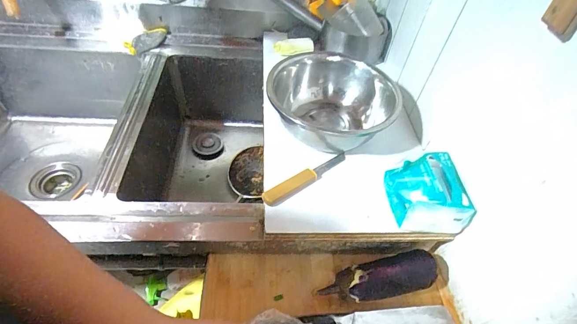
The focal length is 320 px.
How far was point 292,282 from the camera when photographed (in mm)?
507

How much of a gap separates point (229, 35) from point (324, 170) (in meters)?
0.511

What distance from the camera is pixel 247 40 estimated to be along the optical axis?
2.825 feet

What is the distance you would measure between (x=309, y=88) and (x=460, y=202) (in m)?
0.344

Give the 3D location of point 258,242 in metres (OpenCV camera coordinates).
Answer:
(-0.046, 0.124, 0.495)

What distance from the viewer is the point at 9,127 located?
0.891 m

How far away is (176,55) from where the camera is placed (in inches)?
32.62

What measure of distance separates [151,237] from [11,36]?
71.9 centimetres

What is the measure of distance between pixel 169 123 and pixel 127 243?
1.702 ft

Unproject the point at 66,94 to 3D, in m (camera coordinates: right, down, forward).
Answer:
(-0.610, -0.184, 0.885)

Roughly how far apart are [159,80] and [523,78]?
0.797 m

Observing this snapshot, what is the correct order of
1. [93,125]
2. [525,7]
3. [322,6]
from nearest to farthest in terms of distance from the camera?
1. [525,7]
2. [322,6]
3. [93,125]

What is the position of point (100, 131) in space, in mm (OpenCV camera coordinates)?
(-544, -87, 934)

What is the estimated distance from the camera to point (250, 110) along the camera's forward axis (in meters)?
0.987

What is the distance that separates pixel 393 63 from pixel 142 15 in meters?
0.640

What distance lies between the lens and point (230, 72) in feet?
2.885

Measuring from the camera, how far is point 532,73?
0.473 metres

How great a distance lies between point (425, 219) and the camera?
0.467 meters

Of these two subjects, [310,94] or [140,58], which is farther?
[140,58]

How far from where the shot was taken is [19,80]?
851mm

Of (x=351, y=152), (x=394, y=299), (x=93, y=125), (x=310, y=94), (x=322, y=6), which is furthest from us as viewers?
(x=93, y=125)

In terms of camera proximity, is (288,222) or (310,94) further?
(310,94)

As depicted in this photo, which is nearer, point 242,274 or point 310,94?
point 242,274
